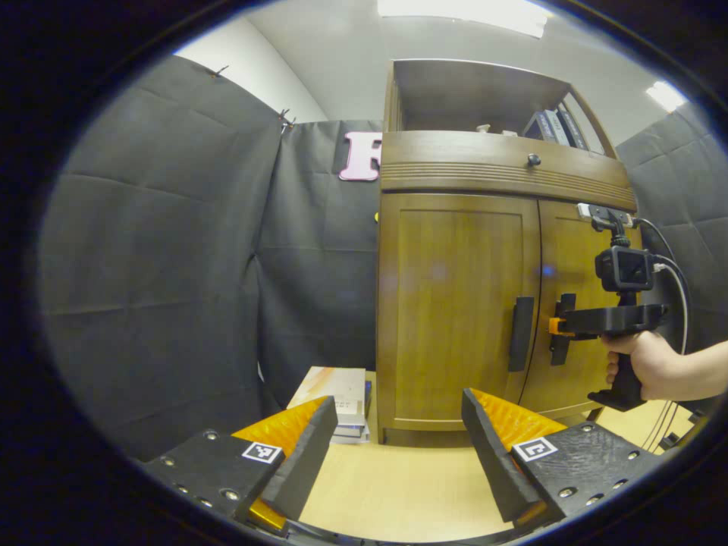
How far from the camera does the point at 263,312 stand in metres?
1.035

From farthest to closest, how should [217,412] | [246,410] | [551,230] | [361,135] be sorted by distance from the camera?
[361,135]
[246,410]
[217,412]
[551,230]

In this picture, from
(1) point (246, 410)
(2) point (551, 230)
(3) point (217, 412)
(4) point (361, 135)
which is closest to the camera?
(2) point (551, 230)

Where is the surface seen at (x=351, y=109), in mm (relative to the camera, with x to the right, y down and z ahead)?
(-230, -2200, 2273)

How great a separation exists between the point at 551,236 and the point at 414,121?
0.857 metres

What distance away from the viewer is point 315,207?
110.1cm

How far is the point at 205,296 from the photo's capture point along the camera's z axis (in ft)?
2.549

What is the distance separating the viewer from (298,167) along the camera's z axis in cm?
112.3

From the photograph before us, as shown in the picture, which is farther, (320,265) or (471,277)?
(320,265)

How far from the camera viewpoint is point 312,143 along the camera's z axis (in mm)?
1141

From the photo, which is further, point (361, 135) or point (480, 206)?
point (361, 135)

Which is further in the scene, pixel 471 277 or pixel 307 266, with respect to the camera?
pixel 307 266

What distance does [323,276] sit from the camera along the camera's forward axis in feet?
3.510

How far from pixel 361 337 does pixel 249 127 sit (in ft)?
4.347

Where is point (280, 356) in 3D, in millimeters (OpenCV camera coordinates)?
(-399, 438, 1030)

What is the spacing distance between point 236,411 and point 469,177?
1.209 meters

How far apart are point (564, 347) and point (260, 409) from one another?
1.175m

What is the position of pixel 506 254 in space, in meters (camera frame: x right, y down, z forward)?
(0.265, -0.041, 0.395)

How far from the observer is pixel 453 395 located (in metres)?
0.422

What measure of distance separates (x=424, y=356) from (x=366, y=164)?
104.8cm

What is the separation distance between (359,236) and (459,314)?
0.749 metres

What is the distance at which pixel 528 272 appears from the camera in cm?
38.3

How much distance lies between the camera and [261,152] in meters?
1.040
